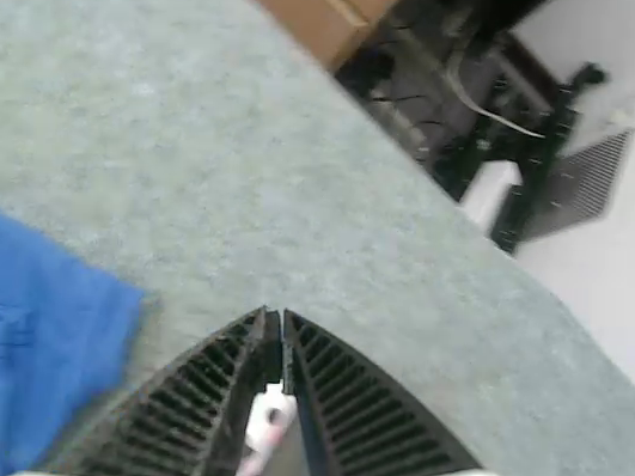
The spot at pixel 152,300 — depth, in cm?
31 centimetres
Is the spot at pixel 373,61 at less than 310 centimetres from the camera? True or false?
true
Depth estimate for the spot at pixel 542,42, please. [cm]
142 centimetres
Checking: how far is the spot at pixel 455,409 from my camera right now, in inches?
15 inches
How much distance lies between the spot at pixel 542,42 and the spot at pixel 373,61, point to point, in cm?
43 centimetres
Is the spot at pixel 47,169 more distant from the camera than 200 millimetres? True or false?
true
